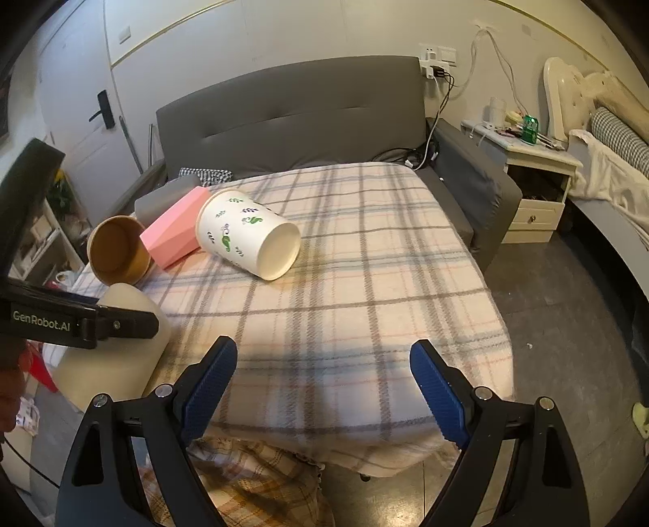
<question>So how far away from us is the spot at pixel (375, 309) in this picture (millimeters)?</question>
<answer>Approximately 183 millimeters.</answer>
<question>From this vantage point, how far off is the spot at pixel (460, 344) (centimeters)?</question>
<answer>About 15.0 centimeters.</answer>
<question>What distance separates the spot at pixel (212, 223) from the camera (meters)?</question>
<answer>The spot at pixel (212, 223) sits about 0.201 meters away.</answer>
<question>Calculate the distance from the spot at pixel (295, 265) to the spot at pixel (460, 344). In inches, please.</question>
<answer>Around 6.1 inches.</answer>
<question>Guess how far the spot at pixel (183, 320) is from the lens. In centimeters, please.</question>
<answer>About 19.7 centimeters.</answer>
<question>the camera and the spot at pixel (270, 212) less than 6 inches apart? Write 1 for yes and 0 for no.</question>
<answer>0</answer>
